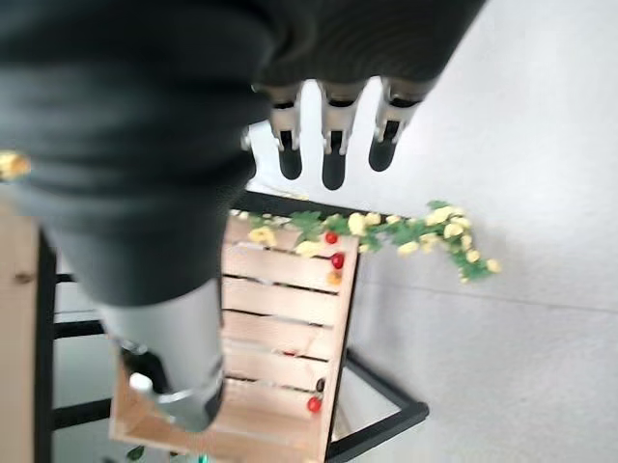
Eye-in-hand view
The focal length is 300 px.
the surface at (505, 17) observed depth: 667 millimeters
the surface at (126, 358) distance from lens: 74 millimeters
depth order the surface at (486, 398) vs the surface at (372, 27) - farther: the surface at (486, 398)
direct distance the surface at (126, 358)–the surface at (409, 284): 782 millimeters
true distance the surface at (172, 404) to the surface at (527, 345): 687 millimeters
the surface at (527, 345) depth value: 566 millimeters
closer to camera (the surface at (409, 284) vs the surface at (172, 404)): the surface at (172, 404)
